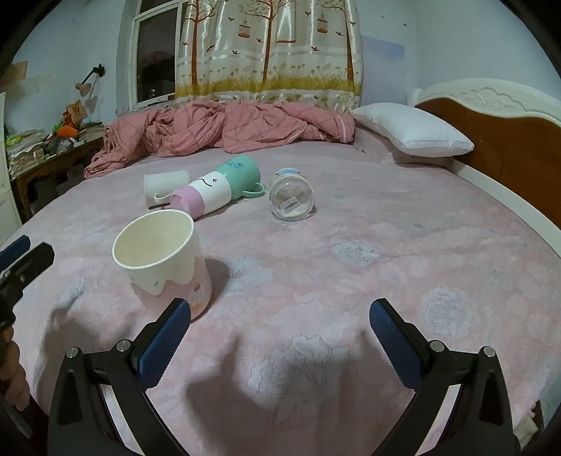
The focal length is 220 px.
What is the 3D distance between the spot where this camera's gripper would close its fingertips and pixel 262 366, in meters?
0.072

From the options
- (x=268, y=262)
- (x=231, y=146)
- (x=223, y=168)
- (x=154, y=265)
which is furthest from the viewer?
(x=231, y=146)

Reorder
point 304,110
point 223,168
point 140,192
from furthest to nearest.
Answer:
point 304,110 → point 140,192 → point 223,168

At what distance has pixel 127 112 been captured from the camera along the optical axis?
1251mm

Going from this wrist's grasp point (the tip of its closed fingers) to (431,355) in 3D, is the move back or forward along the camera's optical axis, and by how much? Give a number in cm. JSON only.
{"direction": "back", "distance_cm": 7.3}

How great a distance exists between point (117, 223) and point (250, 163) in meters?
0.336

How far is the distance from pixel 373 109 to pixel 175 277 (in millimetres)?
1141

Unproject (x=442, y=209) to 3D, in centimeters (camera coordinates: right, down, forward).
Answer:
(39.9, -6.6, 41.9)

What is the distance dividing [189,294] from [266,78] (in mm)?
1371

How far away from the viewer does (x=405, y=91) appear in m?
1.060

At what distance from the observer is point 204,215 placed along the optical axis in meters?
0.404

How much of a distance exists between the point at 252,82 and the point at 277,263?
1.324m

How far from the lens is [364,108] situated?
0.987 m

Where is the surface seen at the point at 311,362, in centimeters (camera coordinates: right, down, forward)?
(2.5, 10.2, 15.2)

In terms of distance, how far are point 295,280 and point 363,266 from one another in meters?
0.090

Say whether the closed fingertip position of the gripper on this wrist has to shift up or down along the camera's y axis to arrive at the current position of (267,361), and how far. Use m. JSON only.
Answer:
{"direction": "down", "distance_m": 0.065}

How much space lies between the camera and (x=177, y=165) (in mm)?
781

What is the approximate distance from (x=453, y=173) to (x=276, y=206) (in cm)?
98.2

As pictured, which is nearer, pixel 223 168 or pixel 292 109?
pixel 223 168

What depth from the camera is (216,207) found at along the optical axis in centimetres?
41.4

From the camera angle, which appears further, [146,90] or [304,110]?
[146,90]

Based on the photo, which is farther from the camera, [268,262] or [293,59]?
[293,59]

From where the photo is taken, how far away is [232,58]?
3.205 feet

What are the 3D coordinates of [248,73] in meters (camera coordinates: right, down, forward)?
(-0.204, -1.033, 1.066)

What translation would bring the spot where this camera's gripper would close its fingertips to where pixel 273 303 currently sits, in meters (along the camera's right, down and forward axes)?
(-0.008, 0.031, 0.082)

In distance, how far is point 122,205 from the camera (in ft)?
1.522

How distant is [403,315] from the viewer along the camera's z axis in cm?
18.6
